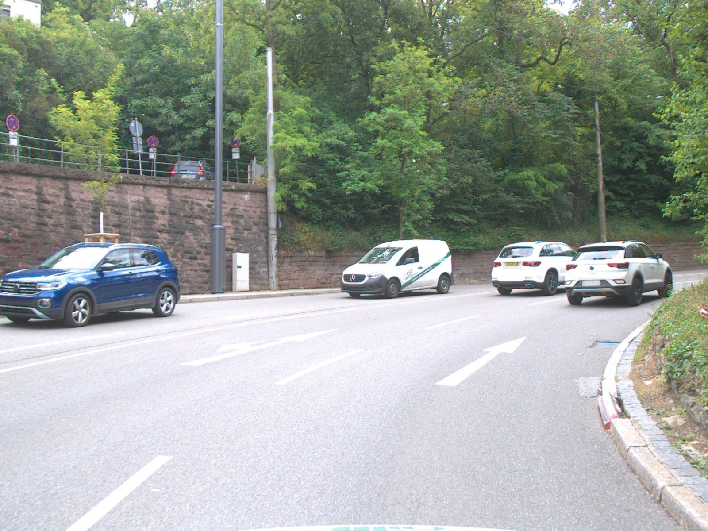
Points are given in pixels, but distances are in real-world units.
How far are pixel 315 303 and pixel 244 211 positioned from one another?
337 inches

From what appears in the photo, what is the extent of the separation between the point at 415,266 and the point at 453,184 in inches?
499

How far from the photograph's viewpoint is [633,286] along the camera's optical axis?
57.5 feet

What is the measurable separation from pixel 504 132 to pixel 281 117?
1600 centimetres

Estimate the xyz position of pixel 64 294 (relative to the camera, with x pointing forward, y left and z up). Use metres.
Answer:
(13.43, 5.46, -0.53)

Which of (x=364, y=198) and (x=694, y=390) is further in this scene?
(x=364, y=198)

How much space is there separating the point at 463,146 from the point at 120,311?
83.8 feet

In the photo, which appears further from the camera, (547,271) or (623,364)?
(547,271)

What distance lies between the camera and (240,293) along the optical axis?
24720 mm

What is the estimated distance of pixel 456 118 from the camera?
41.8 meters

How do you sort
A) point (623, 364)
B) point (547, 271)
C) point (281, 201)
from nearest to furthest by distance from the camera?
point (623, 364), point (547, 271), point (281, 201)

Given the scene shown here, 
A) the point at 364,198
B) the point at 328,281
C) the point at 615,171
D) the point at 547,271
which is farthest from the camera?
the point at 615,171

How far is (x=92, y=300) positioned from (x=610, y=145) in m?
35.2

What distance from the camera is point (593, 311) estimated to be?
1679 cm

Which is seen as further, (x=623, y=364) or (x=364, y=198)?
(x=364, y=198)

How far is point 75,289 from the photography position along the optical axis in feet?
44.8

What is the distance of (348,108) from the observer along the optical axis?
3531 centimetres

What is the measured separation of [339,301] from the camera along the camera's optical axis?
70.6ft

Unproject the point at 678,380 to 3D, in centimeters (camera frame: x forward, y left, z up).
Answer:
(716, -324, -110)

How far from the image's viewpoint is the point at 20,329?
525 inches

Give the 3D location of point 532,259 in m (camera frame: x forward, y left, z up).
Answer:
(21.92, -5.47, 0.19)

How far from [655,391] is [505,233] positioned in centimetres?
3089

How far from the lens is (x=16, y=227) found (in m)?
20.2
